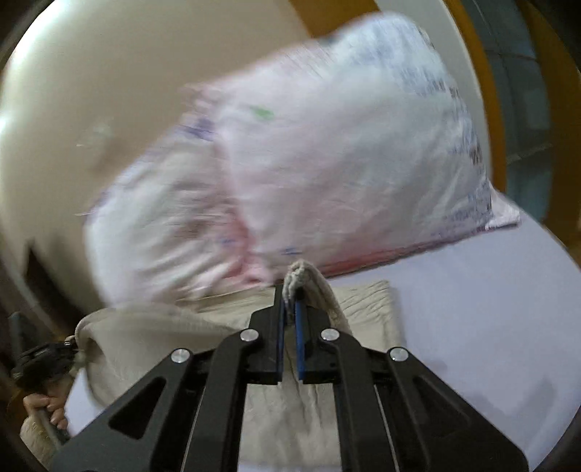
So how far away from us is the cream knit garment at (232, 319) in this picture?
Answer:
approx. 37.0 centimeters
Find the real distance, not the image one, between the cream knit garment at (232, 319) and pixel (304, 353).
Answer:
approx. 32.6 centimeters
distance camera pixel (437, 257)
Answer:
approx. 29.5 centimeters
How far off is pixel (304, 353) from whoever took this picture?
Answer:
approx. 6.9 centimeters
